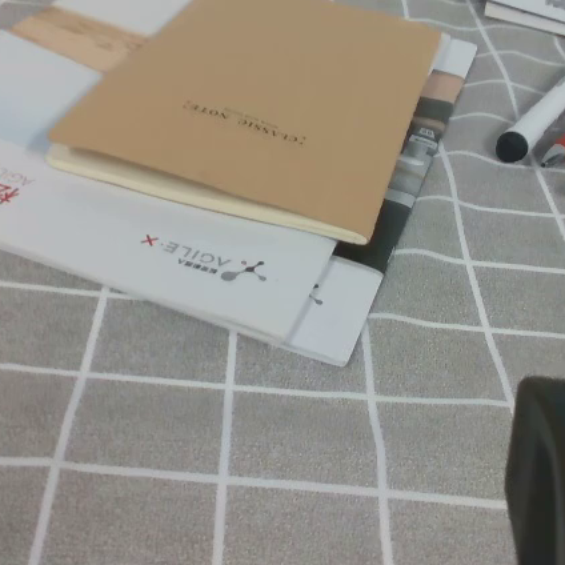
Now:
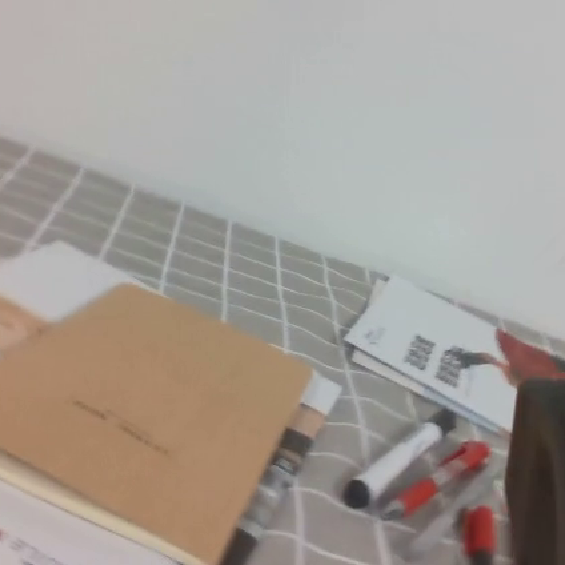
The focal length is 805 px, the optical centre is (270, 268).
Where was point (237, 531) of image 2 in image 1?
[388, 202]
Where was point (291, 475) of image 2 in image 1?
[434, 142]
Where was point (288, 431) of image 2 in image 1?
[424, 99]
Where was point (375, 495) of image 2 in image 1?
[531, 144]
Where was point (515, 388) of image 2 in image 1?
out of view
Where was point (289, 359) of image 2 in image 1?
[412, 26]
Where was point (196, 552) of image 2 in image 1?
[349, 226]
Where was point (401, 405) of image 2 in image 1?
[548, 51]
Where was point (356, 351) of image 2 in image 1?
[488, 4]
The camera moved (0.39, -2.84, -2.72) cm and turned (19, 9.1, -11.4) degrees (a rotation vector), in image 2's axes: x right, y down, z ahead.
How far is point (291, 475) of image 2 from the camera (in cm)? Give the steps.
Same point in image 1: (434, 142)
Lens distortion: small
Corrected for the turn = (434, 142) rotated by (-19, -9.1, 11.4) degrees = (299, 432)
Disparity in y = 432 − 475 = -43 px
Pixels from centre = 432 − 268 = 164 px
Depth = (focal length × move down − pixels from centre × move ahead) ÷ disparity = (805 × (-2.84) − 164 × (-2.72)) ÷ (-43) = (-2286.2 − (-446.08)) ÷ (-43) = -1840.12 ÷ (-43) = 42.8 cm
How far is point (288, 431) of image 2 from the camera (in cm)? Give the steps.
Same point in image 1: (424, 99)
Lens distortion: small
Corrected for the turn = (424, 99) rotated by (-19, -9.1, 11.4) degrees = (296, 389)
Disparity in y = 389 − 431 = -42 px
Pixels from centre = 389 − 268 = 121 px
Depth = (focal length × move down − pixels from centre × move ahead) ÷ disparity = (805 × (-2.84) − 121 × (-2.72)) ÷ (-42) = (-2286.2 − (-329.12)) ÷ (-42) = -1957.08 ÷ (-42) = 46.6 cm
